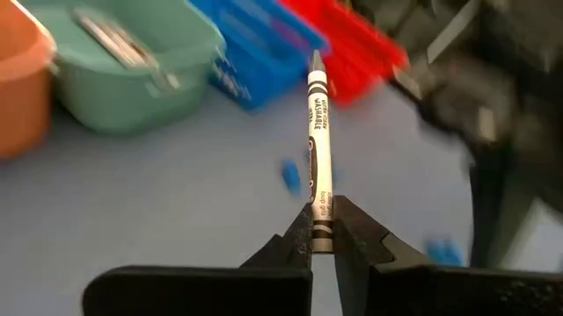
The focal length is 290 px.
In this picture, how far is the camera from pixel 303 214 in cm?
8.8

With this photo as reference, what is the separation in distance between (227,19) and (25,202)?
26.6 centimetres

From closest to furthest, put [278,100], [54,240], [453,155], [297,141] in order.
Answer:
[54,240], [297,141], [278,100], [453,155]

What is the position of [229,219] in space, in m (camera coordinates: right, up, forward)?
(-0.035, -0.037, 0.180)

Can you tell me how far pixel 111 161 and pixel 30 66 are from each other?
66 mm

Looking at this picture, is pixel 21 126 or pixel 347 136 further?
pixel 347 136

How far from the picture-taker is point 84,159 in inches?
6.56

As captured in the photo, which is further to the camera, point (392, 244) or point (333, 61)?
point (333, 61)

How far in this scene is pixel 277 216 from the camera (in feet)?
0.643

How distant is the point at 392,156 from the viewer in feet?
0.988

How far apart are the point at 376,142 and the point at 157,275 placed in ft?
0.973

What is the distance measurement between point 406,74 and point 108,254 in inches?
17.59

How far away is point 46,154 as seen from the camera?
15.9cm

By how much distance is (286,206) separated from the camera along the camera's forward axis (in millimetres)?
205

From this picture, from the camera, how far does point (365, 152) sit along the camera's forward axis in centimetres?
28.6

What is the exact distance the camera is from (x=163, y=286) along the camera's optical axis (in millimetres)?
35

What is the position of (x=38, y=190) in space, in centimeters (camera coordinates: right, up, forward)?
(-12.8, -1.5, 14.7)

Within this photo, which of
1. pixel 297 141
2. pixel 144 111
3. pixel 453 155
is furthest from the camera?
pixel 453 155

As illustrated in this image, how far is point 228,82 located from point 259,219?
0.125 metres

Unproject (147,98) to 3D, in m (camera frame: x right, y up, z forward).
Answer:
(-0.084, 0.038, 0.174)

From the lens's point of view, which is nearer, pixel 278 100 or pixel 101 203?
pixel 101 203

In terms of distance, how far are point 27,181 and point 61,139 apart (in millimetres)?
32

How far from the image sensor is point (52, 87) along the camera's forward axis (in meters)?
0.165
